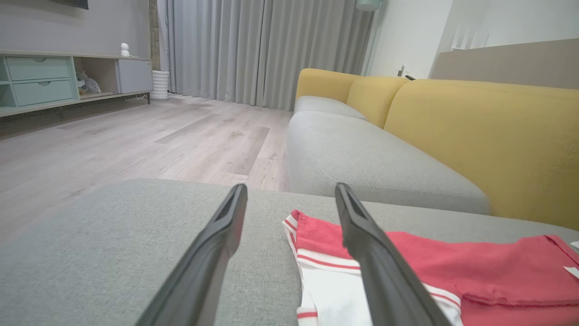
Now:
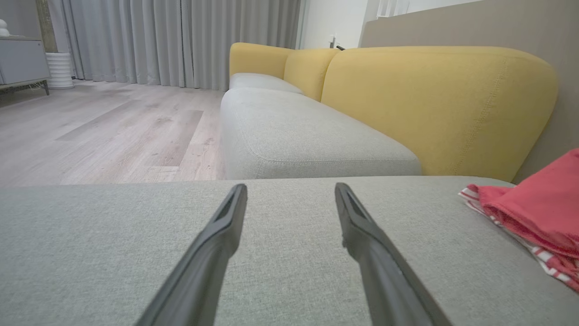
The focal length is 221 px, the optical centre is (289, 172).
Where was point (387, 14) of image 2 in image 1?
[463, 47]
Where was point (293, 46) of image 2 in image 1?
[359, 72]
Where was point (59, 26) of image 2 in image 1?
[163, 50]
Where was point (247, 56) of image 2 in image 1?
[314, 81]
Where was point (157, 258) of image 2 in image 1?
[271, 243]
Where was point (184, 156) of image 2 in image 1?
[252, 167]
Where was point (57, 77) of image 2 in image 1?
[157, 90]
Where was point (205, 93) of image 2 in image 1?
[271, 111]
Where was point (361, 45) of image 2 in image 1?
[432, 76]
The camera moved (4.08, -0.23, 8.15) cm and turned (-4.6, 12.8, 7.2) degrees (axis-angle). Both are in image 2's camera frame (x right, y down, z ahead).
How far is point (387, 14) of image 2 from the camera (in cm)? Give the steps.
In image 1: (463, 47)
Lens distortion: too large to triangulate
Depth by eye ≈ 155.4 cm
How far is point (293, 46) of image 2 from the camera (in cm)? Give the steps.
In image 1: (359, 72)
Lens distortion: small
Corrected for the turn = (359, 72) rotated by (4.6, -12.8, -7.2) degrees = (295, 49)
Disparity in y = 49 - 46 = 3 px, too small to triangulate
Depth by eye ≈ 329.6 cm
